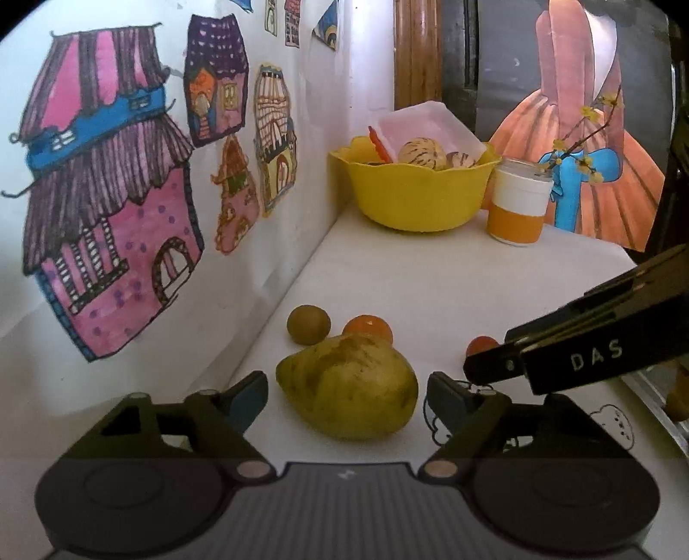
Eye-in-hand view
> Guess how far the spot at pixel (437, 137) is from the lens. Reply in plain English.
From the lens, the spot at pixel (437, 137) is about 36.4 centimeters away.
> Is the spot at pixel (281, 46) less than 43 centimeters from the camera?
Yep
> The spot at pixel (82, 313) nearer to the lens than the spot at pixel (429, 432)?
Yep
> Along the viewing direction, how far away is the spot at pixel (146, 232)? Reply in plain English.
Relative to the camera, the spot at pixel (146, 232) sits at a depth of 10.0 centimeters.
